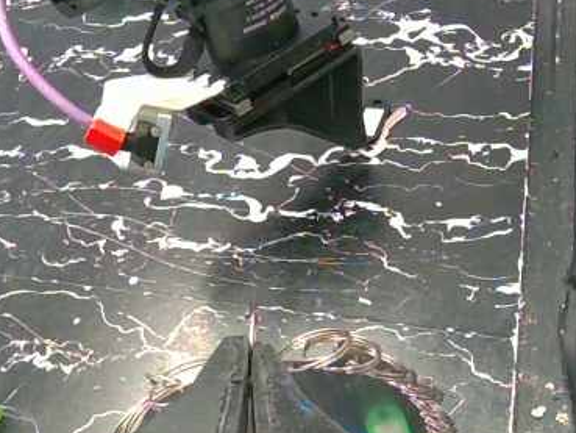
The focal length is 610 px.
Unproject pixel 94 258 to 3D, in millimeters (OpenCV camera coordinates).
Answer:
(-146, 32, 454)

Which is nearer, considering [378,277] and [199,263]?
[378,277]

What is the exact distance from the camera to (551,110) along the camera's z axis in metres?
0.452

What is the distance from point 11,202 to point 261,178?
22.0 centimetres

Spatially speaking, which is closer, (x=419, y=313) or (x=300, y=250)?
(x=419, y=313)

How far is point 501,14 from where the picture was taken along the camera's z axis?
1.696ft

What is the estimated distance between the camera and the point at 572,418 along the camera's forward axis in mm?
324

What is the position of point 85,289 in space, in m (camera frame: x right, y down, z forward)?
(-0.149, 0.054, 0.438)

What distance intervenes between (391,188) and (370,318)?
102 mm

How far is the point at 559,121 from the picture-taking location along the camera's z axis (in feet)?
1.461

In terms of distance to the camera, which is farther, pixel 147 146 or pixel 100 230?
pixel 100 230

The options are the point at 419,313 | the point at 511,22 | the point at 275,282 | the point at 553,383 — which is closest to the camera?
the point at 553,383

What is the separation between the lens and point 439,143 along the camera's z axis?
1.480 feet

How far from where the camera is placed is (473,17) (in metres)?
0.521

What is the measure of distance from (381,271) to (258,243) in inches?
3.52

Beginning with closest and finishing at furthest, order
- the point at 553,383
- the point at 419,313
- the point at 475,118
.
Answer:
1. the point at 553,383
2. the point at 419,313
3. the point at 475,118

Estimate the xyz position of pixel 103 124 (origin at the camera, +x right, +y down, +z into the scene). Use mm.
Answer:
(-101, -50, 337)

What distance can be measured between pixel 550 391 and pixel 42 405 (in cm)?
31.3

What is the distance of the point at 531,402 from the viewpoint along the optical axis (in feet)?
1.087

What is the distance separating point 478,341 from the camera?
0.355 m

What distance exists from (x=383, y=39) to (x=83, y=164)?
27.3cm

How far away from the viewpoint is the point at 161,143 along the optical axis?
0.350 metres

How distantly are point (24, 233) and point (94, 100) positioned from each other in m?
0.149
